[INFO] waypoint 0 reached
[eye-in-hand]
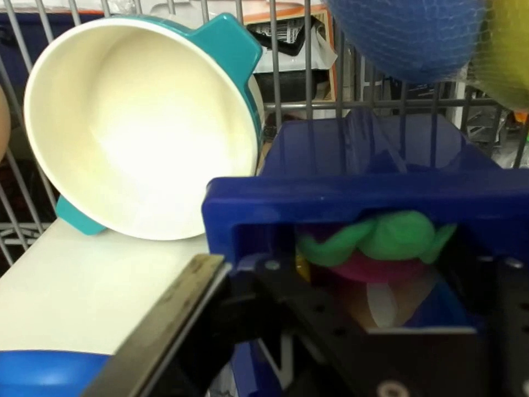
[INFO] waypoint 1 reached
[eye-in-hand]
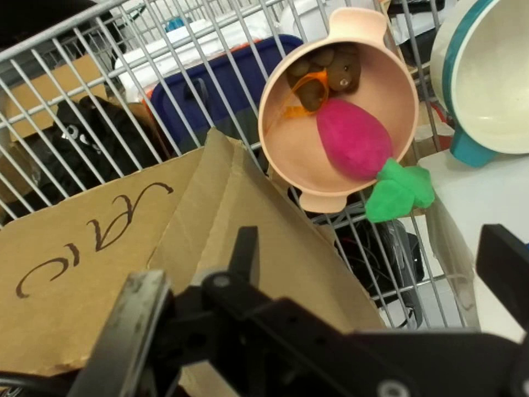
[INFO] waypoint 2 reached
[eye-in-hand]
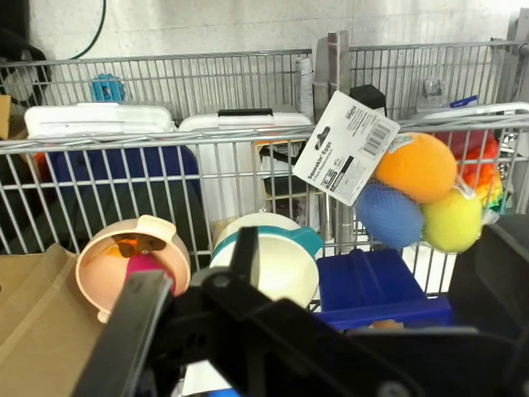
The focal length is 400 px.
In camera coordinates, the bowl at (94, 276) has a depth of forty-seven centimetres.
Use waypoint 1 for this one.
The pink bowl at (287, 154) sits thirty-three centimetres from the camera.
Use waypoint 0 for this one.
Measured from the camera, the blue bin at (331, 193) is fourteen centimetres away.
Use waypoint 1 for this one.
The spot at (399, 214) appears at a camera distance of twenty-nine centimetres.
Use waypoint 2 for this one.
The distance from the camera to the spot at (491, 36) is one hundred three centimetres.
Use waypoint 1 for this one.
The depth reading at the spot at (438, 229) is thirty-three centimetres.
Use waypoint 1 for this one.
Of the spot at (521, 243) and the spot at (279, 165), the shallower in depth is the spot at (521, 243).
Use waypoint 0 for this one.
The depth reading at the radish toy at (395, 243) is fourteen centimetres.
